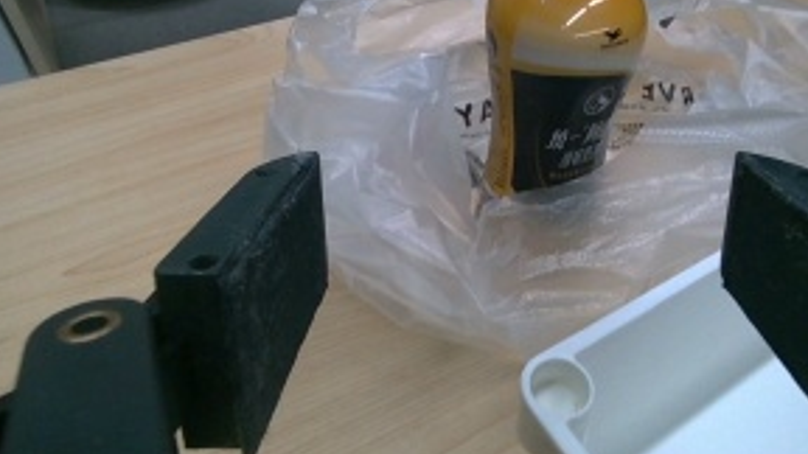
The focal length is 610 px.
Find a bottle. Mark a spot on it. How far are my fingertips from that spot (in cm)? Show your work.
Where the fingertips would meet: at (512, 197), depth ≈ 11.4 cm
Bottle: at (565, 9), depth ≈ 20.1 cm
Ahead = object depth − fingertip depth = 20.1 − 11.4 = 8.7 cm
Right of the fingertips ≈ 2.5 cm
Down from the fingertips ≈ -5.6 cm
Straight-line distance = √(ahead² + right² + down²) = √(8.7² + 2.5² + (-5.6)²) = 10.6 cm
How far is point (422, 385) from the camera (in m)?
0.24
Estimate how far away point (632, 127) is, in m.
0.36
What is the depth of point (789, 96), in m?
0.33
